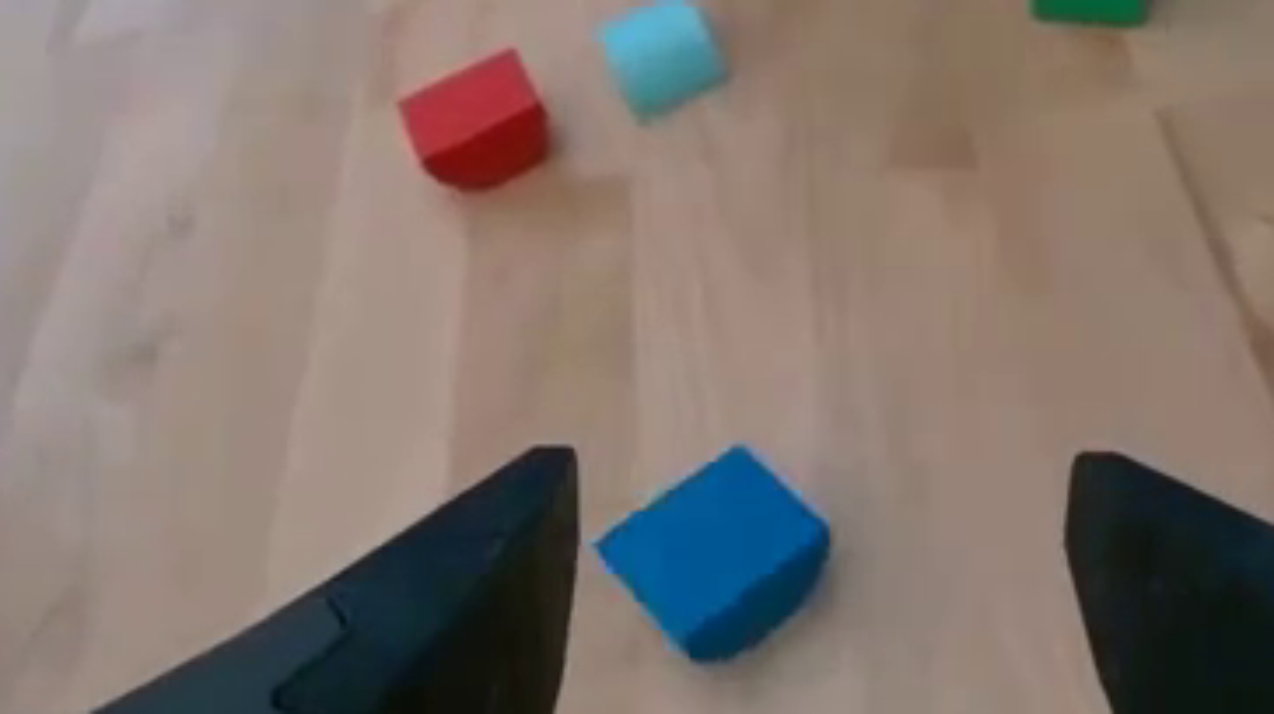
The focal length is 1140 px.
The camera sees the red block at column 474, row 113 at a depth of 32 cm.
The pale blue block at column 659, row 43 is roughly 3 cm across.
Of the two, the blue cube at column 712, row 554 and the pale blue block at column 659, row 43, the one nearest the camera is the blue cube.
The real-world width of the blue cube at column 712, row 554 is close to 4 cm.
